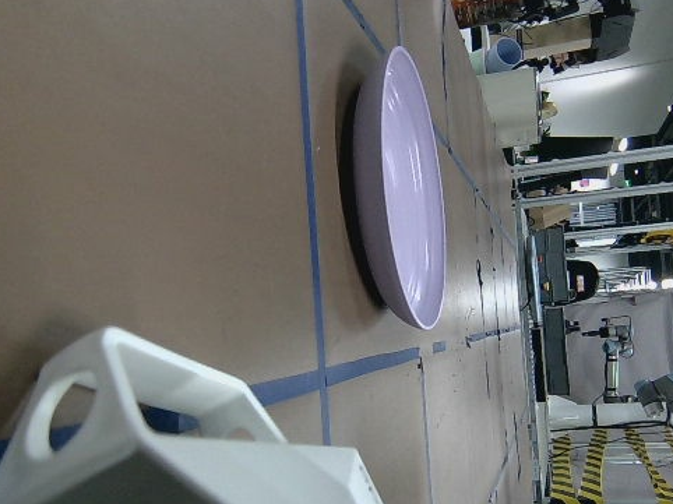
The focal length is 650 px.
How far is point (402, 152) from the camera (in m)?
0.511
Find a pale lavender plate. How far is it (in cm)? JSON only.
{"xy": [394, 141], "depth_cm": 49.2}
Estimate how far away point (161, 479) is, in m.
0.123
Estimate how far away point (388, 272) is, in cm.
39.2
